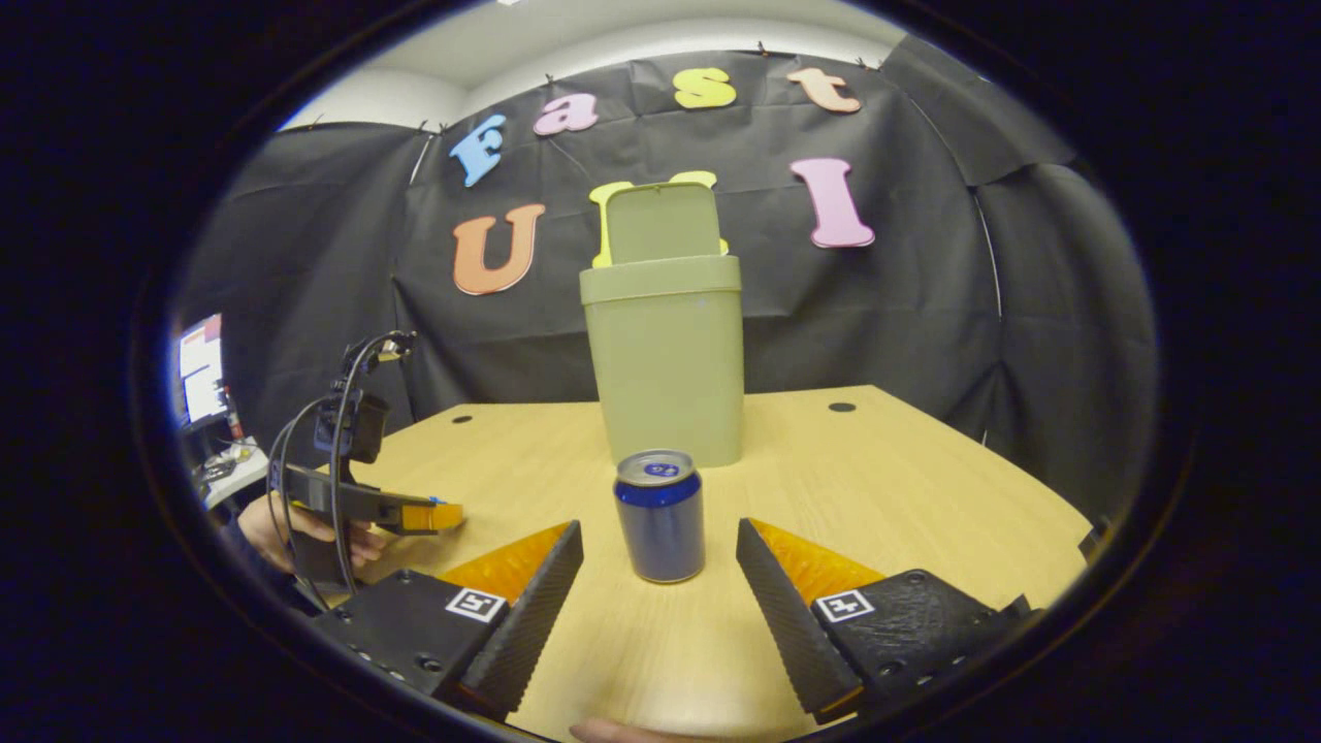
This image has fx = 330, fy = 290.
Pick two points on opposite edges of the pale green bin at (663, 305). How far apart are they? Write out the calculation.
True size ≈ 18.8 cm
Opposite edges: (593, 364), (743, 359)
Size in pixels = √((743 - 593)² + (364 - 359)²) = 150 px
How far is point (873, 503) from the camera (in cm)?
28.3
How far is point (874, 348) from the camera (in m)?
0.697
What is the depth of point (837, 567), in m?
0.091
